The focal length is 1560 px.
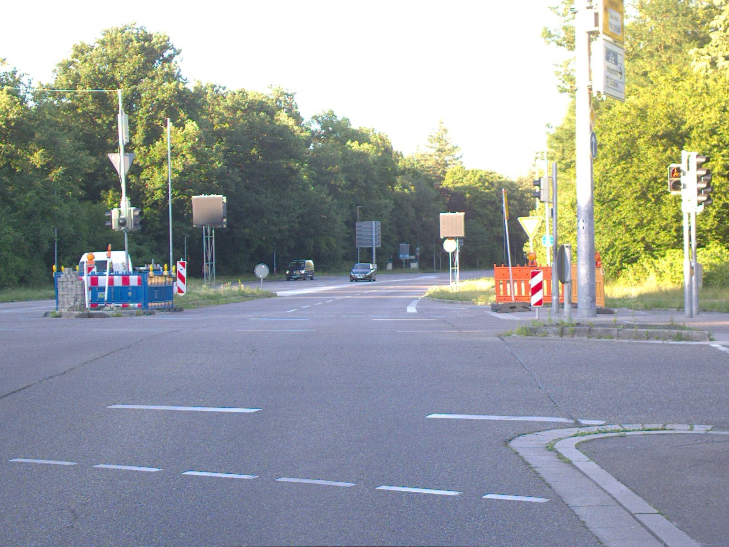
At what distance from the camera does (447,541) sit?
26.3ft

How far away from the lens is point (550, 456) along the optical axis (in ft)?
36.6

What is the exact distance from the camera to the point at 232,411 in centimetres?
1397

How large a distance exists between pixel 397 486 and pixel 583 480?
121 cm

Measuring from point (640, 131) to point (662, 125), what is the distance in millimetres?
1843

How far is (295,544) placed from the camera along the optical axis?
26.1 feet

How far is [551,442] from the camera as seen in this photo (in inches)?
469

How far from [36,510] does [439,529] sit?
2368mm

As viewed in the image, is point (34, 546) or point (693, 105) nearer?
point (34, 546)

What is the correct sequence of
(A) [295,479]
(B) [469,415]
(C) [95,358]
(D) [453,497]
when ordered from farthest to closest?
(C) [95,358] → (B) [469,415] → (A) [295,479] → (D) [453,497]

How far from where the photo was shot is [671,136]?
2444 inches

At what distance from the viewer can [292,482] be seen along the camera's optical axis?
32.3 ft

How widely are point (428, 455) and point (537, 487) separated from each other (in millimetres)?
1646

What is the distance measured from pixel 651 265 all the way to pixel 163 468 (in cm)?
4999

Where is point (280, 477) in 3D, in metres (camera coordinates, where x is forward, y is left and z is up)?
(10.13, 0.55, -1.31)

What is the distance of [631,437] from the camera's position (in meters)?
12.1

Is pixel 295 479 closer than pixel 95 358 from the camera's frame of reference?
Yes

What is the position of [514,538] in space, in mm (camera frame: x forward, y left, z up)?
(8108, -778, -1363)

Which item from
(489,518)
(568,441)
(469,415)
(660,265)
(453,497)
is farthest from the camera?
(660,265)

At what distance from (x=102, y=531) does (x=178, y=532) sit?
41cm

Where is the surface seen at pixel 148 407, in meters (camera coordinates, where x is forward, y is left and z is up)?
(14.34, 1.99, -1.22)

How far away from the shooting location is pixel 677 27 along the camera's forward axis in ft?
256

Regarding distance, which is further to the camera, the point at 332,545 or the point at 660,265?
the point at 660,265
